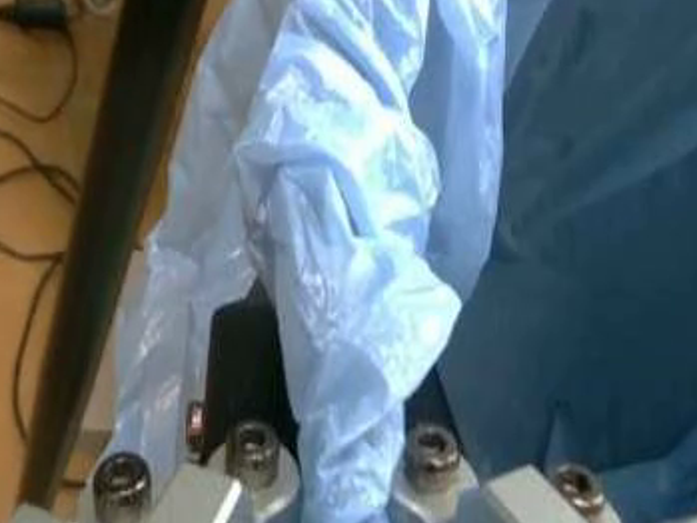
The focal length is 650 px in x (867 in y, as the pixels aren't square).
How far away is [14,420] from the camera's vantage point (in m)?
0.839

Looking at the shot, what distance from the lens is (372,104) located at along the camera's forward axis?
0.110 metres

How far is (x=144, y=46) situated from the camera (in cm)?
36.1

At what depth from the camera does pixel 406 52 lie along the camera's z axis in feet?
0.373

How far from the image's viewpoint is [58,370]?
48.0 centimetres

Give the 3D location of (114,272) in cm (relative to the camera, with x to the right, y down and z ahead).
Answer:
(-16.6, 0.6, 44.5)

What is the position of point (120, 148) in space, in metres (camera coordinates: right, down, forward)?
(-0.142, -0.053, 0.392)

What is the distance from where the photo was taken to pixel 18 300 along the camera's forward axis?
927 mm

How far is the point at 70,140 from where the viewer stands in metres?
1.122

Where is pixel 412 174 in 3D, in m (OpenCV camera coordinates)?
(0.010, -0.011, 0.110)

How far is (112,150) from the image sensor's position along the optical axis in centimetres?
39.3

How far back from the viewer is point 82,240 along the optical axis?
16.75 inches
